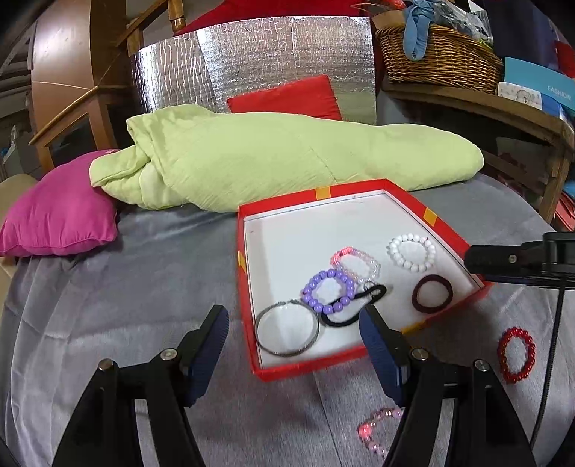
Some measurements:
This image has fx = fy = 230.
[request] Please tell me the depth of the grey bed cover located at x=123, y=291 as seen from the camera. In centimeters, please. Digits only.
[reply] 28.4
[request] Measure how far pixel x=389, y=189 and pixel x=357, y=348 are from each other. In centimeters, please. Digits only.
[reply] 30.6
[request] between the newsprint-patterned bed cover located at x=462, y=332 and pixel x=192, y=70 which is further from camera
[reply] newsprint-patterned bed cover not found
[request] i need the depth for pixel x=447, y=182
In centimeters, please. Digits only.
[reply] 40.8
